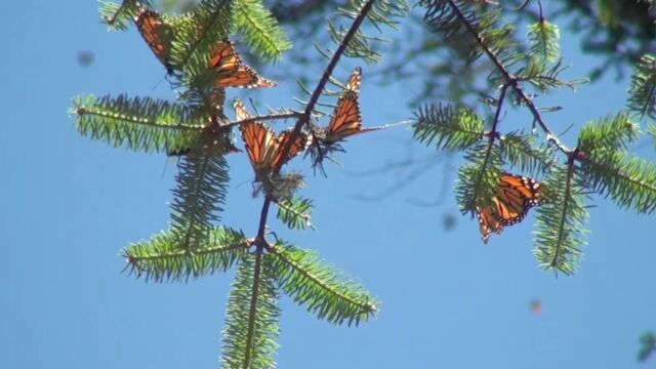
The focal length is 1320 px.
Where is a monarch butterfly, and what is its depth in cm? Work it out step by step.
Location: (350, 113)
Endpoints: (339, 140), (361, 69)
Size in the image = sqrt((361 - 339)^2 + (140 - 69)^2) = 74 px
Real size ≈ 4.8 cm
Depth = focal length * real size / size in the image = 1320 * 4.8 / 74 = 85.6 cm
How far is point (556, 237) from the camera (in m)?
0.919
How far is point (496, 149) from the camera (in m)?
0.892
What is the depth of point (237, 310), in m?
0.861
